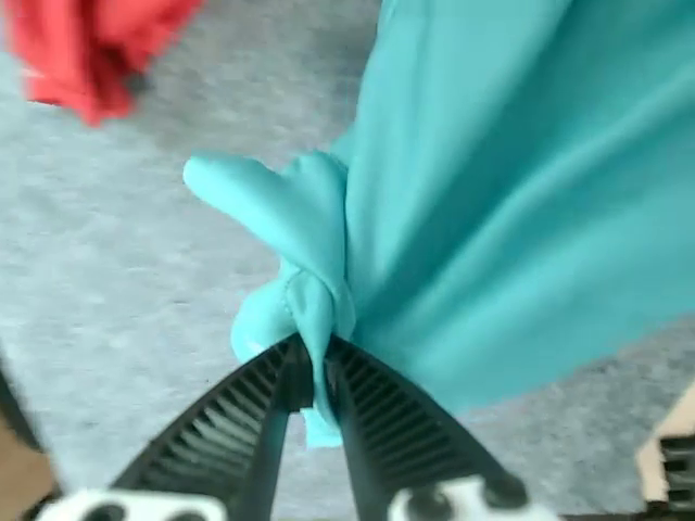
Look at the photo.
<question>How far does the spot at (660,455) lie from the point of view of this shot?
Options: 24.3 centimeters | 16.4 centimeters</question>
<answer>24.3 centimeters</answer>
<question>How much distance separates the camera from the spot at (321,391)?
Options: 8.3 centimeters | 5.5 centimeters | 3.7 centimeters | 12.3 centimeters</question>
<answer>12.3 centimeters</answer>
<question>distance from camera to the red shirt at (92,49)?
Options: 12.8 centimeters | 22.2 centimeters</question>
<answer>22.2 centimeters</answer>
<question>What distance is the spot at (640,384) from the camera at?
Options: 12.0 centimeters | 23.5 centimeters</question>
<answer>23.5 centimeters</answer>
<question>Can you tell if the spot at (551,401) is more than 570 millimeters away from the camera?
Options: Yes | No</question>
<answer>No</answer>
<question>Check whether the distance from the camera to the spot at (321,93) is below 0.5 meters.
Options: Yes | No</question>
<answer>Yes</answer>
